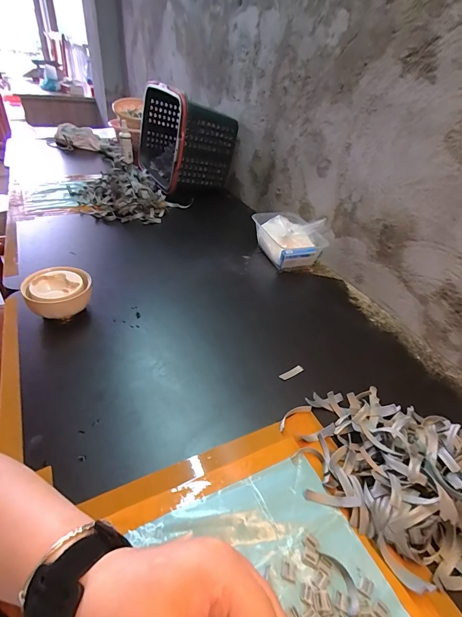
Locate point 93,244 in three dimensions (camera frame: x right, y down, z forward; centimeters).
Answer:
(-30.4, -14.2, 71.8)

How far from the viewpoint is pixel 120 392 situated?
0.394 m

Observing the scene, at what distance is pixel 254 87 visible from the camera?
2.752 ft

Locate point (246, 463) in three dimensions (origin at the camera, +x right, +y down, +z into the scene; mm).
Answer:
(16, 163, 341)

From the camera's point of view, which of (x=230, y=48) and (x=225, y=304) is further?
(x=230, y=48)

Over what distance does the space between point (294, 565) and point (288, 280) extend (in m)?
0.466

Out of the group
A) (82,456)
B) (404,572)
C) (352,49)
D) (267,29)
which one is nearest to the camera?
(404,572)

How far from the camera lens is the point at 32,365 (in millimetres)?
424

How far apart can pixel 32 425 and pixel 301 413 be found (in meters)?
0.301

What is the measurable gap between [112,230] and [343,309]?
1.823 ft

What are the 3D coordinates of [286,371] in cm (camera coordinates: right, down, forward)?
(7.6, 8.6, 44.7)

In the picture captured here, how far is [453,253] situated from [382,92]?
27.6cm

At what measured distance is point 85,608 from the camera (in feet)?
0.551

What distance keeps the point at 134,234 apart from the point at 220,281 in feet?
0.953

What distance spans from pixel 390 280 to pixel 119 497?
1.698 ft

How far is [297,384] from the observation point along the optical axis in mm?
430

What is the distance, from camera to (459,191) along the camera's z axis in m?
0.441

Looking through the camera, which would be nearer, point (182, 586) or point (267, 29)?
point (182, 586)

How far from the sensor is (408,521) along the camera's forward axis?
0.284m

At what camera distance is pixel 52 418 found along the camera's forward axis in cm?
35.8

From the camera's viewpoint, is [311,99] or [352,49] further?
[311,99]

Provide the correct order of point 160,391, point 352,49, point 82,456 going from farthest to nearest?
point 352,49
point 160,391
point 82,456

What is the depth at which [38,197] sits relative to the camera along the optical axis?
35.30 inches
